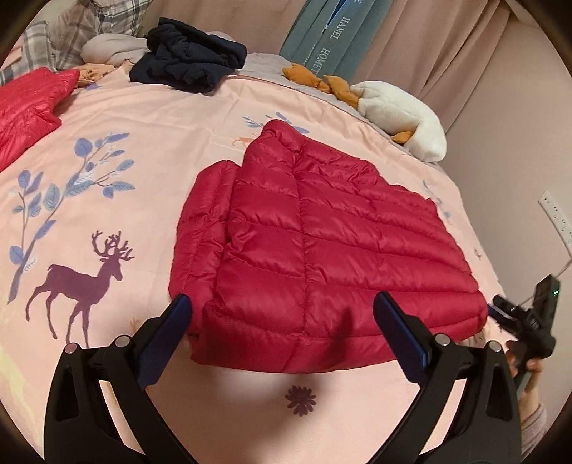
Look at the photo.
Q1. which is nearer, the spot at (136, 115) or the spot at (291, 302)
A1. the spot at (291, 302)

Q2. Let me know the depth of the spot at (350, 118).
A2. 57.7 cm

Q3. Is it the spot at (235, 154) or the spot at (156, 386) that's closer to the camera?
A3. the spot at (156, 386)

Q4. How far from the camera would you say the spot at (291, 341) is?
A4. 11.8 cm

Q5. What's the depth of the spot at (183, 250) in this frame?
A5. 13.9 cm

